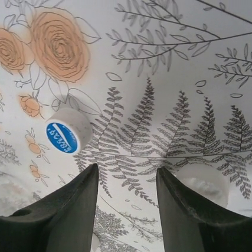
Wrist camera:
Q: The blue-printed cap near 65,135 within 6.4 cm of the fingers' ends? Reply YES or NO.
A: YES
